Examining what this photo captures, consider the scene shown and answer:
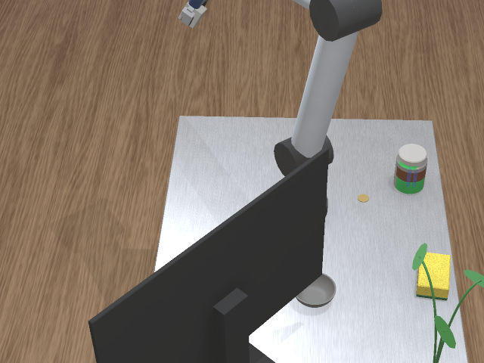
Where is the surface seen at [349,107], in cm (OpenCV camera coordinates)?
(37.9, -26.2, 333.6)

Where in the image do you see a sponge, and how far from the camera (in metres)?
(438,276), 1.879 metres

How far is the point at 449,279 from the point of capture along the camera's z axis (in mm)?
1874

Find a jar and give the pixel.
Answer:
[411,169]

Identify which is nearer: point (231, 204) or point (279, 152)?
point (279, 152)

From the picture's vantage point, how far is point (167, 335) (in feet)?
4.782

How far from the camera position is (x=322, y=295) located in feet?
6.198

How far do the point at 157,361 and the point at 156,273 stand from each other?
0.187m

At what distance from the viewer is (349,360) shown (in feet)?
5.828

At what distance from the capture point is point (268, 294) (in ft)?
5.391

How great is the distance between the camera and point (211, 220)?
205.6cm

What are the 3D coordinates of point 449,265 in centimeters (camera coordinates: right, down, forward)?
(41.6, 16.8, 190.1)

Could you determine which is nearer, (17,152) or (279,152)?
(279,152)

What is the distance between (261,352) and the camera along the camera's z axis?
1783 mm

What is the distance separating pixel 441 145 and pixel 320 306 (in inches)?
57.79

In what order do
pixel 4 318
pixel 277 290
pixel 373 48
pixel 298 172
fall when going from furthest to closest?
pixel 373 48 > pixel 4 318 > pixel 277 290 > pixel 298 172

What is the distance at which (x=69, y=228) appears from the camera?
2921mm

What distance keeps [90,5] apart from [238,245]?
2.578m

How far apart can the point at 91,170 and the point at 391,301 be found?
1491 millimetres
